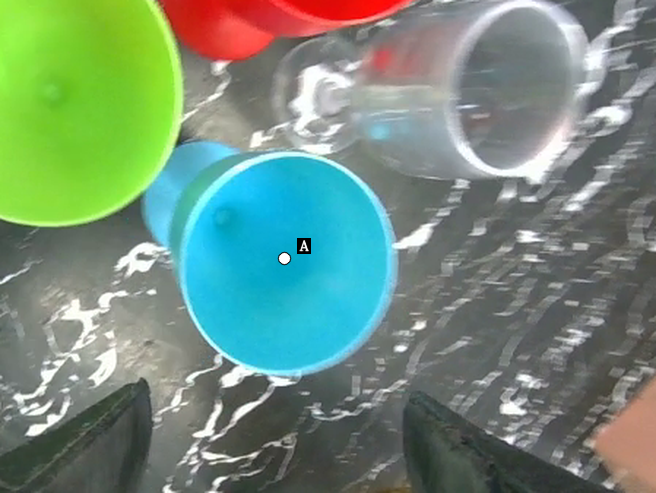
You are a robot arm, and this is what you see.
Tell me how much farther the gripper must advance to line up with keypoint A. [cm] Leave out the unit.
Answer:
12
